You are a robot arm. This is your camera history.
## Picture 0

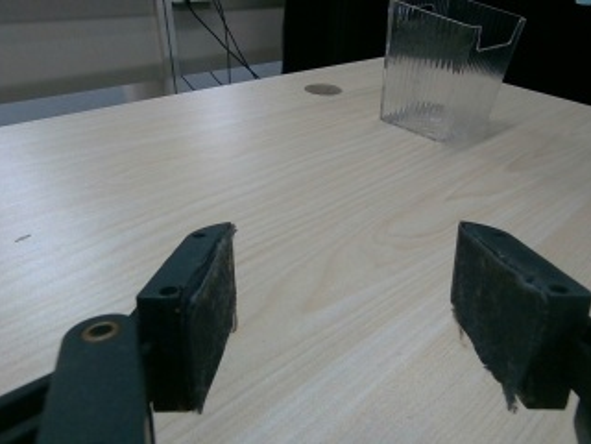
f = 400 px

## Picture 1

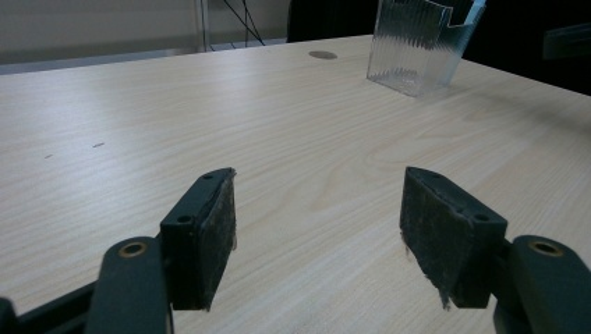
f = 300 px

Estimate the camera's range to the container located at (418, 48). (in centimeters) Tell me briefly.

About 35.5 centimetres from the camera.

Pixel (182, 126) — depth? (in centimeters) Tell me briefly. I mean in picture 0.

Roughly 39.4 centimetres.

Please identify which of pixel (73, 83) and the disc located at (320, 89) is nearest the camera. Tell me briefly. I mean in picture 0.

The disc located at (320, 89) is closer.

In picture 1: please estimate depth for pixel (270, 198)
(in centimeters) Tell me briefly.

20.6 centimetres, roughly.

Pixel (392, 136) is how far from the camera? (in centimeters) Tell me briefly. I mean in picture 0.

I'd estimate 39.8 centimetres.

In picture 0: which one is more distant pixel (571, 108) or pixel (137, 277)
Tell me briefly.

Pixel (571, 108) sits farther back.

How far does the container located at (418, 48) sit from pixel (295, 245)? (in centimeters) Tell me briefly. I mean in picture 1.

29.7 centimetres

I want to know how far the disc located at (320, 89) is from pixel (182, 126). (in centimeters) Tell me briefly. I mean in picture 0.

Around 20.2 centimetres.

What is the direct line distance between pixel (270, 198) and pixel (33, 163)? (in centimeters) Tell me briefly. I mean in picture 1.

That's roughly 16.7 centimetres.

